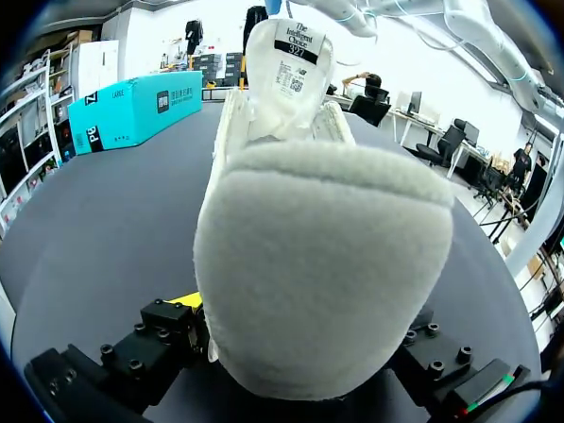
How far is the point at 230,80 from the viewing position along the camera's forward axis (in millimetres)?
2221

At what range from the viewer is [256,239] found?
0.144ft

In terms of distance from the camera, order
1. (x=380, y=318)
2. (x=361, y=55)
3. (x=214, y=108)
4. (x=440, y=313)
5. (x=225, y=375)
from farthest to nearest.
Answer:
1. (x=361, y=55)
2. (x=214, y=108)
3. (x=440, y=313)
4. (x=225, y=375)
5. (x=380, y=318)

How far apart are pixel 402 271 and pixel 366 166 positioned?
0.027 metres

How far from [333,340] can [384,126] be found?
3.447 metres

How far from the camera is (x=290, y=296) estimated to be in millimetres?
44

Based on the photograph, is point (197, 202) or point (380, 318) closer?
point (380, 318)

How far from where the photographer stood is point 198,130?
413 millimetres

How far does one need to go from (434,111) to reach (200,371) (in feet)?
13.808

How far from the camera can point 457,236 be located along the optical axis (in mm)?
201

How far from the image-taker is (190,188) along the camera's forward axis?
226mm

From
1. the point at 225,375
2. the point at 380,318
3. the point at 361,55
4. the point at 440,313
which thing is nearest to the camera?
the point at 380,318

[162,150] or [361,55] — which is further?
[361,55]

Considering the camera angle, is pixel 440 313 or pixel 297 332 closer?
pixel 297 332

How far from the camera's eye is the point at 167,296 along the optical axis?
118 mm

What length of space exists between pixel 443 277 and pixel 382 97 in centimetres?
226.1

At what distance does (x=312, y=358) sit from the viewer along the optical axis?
4.7 cm

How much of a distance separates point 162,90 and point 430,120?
13.140ft

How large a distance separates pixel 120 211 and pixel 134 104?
0.877 feet

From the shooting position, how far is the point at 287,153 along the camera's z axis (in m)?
0.045

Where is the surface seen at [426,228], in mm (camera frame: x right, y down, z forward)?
(35, 4, 39)

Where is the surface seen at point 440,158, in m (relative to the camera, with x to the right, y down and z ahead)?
(2.235, -0.777, 2.092)

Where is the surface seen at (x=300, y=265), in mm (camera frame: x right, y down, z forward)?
(4, 12, 43)
